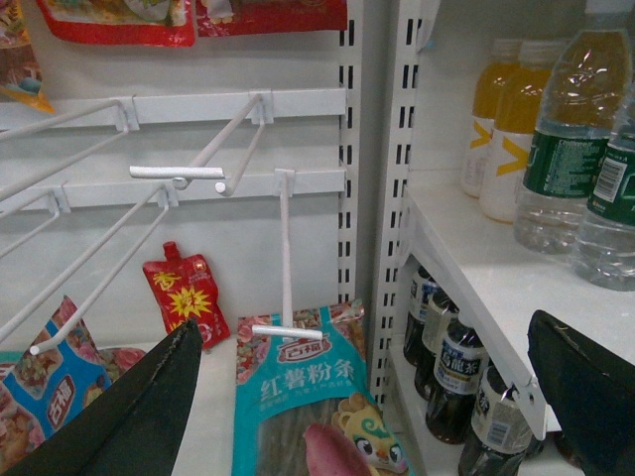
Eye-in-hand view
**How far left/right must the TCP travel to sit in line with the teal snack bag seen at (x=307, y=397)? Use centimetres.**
3.2 cm to the left.

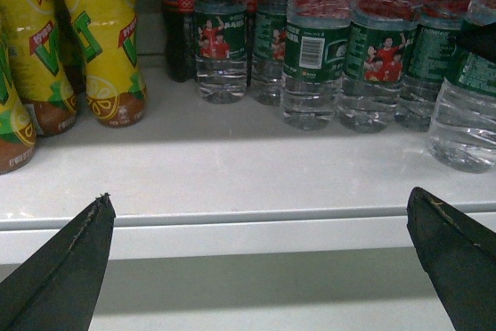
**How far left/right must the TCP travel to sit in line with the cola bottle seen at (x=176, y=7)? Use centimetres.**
6.9 cm to the left.

